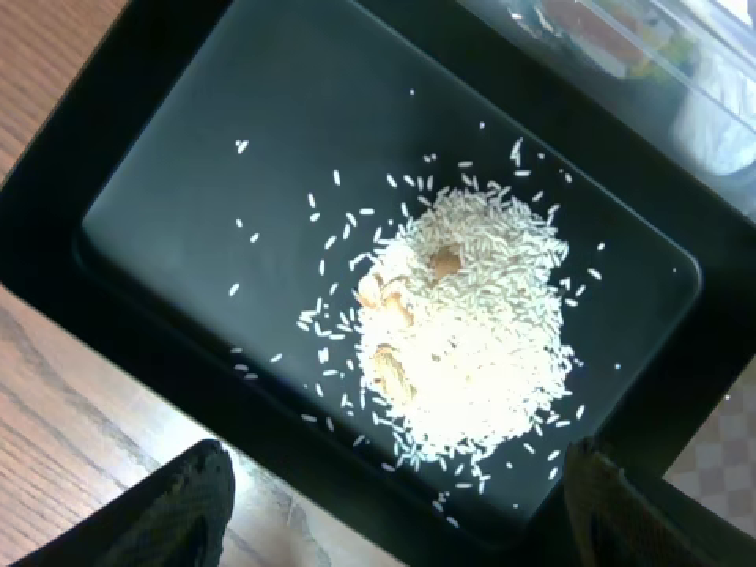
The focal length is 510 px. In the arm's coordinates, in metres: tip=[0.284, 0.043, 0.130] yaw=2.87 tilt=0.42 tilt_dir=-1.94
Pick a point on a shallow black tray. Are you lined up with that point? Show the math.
Shallow black tray: pixel (202, 205)
Spot straight below the gripper: (379, 348)
Gap right in the picture ~ -0.079 m
Gap up in the picture ~ 0.062 m
Picture right, in the arm's axes = (cos(yaw), sin(yaw)) = (cos(2.87), sin(2.87)) = (-0.963, 0.268)
Picture up, in the arm's axes = (-sin(yaw), cos(yaw)) = (-0.268, -0.963)
Move = gap right * picture right + gap up * picture up = -0.079 * (-0.963, 0.268) + 0.062 * (-0.268, -0.963) = (0.059, -0.081) m
Target = tip + move = (0.284, 0.043) + (0.059, -0.081) = (0.343, -0.038) m
Distance to move = sqrt(0.059**2 + (-0.081)**2) = 0.100 m
Lined up (within 0.02 m)? 0.100 >= 0.02, so no
